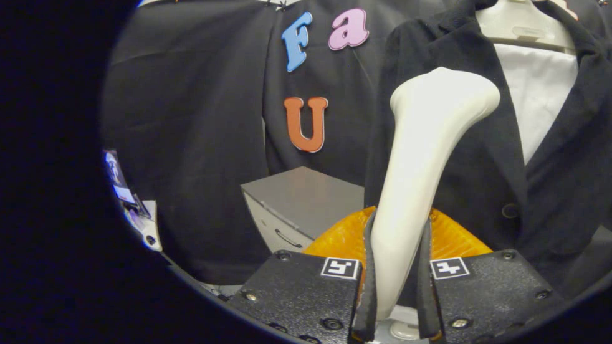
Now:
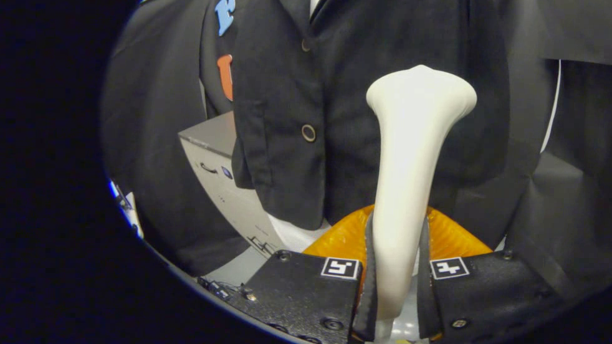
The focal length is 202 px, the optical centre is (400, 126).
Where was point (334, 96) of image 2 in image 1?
[537, 241]
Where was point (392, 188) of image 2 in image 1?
moved
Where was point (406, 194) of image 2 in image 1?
moved
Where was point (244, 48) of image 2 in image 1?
hidden
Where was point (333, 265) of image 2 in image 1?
on the gripper
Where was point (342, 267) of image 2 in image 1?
on the gripper
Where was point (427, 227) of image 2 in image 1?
on the gripper
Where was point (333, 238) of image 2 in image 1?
on the gripper
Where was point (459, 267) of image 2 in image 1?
on the gripper
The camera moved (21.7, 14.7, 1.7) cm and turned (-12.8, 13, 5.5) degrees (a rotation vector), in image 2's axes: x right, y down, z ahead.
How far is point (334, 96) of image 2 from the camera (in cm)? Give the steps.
Match in image 1: (537, 241)
Lens distortion: too large to triangulate
Estimated depth ≈ 21.4 cm
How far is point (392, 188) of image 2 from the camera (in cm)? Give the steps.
Match in image 1: it moved, so can't triangulate
Estimated depth ≈ 11.1 cm
